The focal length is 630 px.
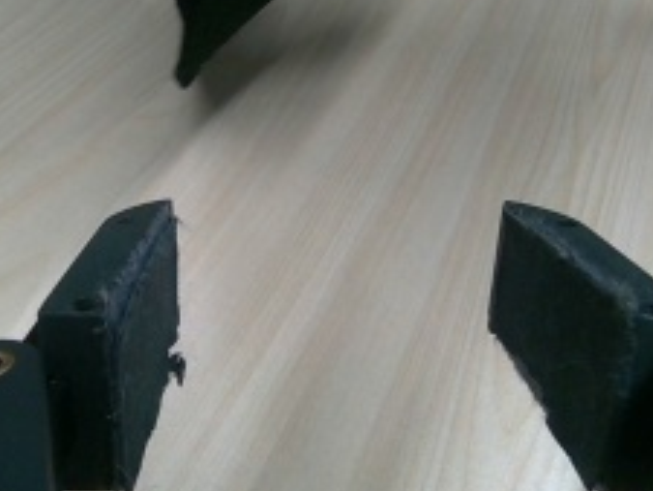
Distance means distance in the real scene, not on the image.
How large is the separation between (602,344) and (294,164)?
0.662 feet

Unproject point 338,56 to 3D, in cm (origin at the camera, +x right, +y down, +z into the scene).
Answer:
(0.6, -9.8, 32.3)

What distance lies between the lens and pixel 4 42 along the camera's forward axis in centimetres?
30.3

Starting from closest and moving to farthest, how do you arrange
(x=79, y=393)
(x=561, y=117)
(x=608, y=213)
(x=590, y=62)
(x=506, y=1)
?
(x=79, y=393) < (x=608, y=213) < (x=561, y=117) < (x=590, y=62) < (x=506, y=1)

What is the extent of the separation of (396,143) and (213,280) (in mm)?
108

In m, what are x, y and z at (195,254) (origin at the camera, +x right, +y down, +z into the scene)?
(-0.049, 0.003, 0.234)

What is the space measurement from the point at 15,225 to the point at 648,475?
0.733 ft

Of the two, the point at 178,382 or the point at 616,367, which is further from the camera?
the point at 178,382

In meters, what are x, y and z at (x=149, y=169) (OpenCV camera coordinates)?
(-0.075, -0.032, 0.259)

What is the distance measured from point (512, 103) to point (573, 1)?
0.12 meters

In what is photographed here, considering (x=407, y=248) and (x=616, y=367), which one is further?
(x=407, y=248)

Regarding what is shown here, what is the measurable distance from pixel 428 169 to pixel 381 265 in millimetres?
58

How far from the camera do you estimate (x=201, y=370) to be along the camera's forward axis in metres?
0.21

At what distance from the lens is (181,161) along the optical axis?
0.26 metres

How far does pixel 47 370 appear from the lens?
7.0cm

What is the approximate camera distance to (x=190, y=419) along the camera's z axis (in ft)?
0.64

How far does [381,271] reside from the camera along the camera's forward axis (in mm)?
239

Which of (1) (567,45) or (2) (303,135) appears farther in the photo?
(1) (567,45)

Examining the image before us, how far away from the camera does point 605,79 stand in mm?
332

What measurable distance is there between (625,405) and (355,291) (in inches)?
6.15

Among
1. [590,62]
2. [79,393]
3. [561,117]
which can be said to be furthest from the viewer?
[590,62]

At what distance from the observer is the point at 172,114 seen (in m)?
0.28

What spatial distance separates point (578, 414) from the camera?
85 millimetres
